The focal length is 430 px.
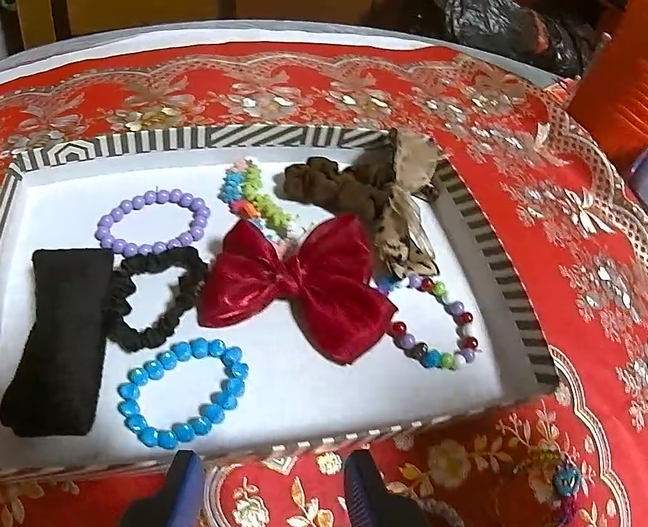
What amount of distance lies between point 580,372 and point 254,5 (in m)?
0.890

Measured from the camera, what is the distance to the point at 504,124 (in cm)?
50.1

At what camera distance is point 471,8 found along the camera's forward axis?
758mm

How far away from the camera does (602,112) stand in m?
0.441

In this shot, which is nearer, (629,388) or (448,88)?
(629,388)

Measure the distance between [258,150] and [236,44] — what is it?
25.7cm

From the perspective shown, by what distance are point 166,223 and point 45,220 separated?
9.1cm

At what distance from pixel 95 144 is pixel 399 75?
0.384 metres

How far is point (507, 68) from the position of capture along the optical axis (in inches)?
26.78

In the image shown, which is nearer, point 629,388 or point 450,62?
point 629,388

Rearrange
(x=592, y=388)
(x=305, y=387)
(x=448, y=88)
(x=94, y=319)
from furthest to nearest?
(x=448, y=88)
(x=592, y=388)
(x=305, y=387)
(x=94, y=319)

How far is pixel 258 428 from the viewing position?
0.663 feet

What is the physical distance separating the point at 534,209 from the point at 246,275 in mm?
305

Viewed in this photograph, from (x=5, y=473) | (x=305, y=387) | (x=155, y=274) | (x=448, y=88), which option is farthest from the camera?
(x=448, y=88)

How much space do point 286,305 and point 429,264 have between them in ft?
0.345

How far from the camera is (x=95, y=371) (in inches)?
7.17

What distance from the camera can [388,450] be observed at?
21.2cm

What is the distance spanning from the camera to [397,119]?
1.408 ft

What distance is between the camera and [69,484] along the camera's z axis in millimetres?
161

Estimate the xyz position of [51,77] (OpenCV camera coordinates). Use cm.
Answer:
(-29.4, -23.2, 38.5)

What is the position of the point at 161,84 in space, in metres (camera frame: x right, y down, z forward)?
(-0.158, -0.192, 0.393)

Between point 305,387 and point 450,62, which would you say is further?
point 450,62

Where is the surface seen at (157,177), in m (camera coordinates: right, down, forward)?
(-0.120, -0.068, 0.297)
